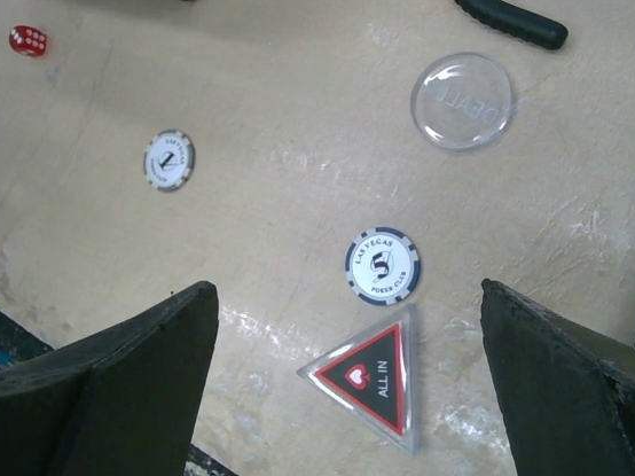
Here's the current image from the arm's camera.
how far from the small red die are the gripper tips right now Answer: 0.359 metres
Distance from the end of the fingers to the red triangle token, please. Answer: 0.114 metres
